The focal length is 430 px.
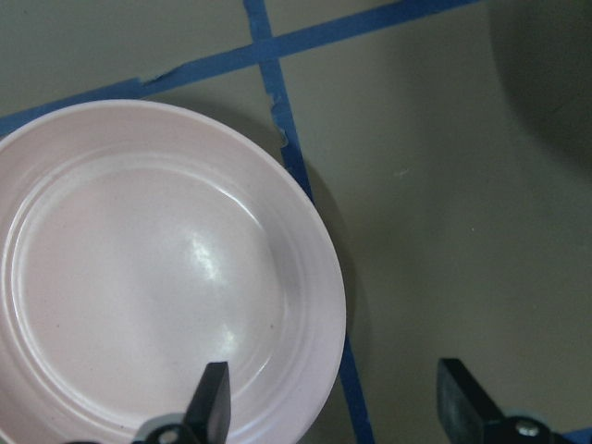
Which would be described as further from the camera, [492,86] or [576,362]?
[576,362]

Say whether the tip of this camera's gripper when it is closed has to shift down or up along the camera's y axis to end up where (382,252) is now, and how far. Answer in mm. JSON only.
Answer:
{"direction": "up", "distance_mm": 43}

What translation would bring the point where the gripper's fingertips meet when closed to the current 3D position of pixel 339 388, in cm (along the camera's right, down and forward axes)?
(1.0, 3.3, 7.5)

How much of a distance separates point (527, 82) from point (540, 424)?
160 millimetres

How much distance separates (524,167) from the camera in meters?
0.211

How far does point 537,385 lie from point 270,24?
23.2 centimetres

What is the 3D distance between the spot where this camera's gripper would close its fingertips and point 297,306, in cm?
6.8

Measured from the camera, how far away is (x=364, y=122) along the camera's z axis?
21.0 cm

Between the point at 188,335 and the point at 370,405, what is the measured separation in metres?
0.107

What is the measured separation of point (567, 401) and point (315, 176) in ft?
0.598

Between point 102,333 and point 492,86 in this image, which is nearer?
point 492,86

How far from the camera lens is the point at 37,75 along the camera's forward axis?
21.4cm

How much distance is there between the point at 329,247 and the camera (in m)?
0.202

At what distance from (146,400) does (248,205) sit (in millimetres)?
126

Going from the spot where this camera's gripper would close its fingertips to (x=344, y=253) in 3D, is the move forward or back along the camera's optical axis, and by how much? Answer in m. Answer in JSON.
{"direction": "forward", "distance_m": 0.062}

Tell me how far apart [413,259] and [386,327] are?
0.131ft

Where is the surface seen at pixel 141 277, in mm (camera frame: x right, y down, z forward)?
(-84, 29, 228)

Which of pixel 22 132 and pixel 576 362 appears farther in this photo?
pixel 576 362

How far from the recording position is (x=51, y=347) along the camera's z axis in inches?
9.34

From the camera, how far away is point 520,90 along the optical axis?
0.671 ft

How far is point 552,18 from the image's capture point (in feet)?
0.651

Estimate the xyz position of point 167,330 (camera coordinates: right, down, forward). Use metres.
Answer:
(-0.071, 0.058, 0.232)

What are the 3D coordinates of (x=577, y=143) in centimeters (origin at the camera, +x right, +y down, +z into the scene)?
(13.5, -3.9, 20.7)

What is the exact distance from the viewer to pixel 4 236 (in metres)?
0.226

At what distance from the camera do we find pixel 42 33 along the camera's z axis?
210mm
